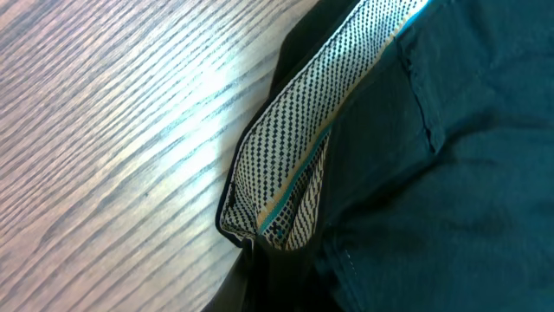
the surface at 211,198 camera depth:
16.8 cm.
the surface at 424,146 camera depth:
16.8 cm.
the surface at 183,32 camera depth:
14.7 cm.
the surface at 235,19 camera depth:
14.8 cm.
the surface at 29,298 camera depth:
17.8 cm.
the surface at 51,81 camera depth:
15.0 cm.
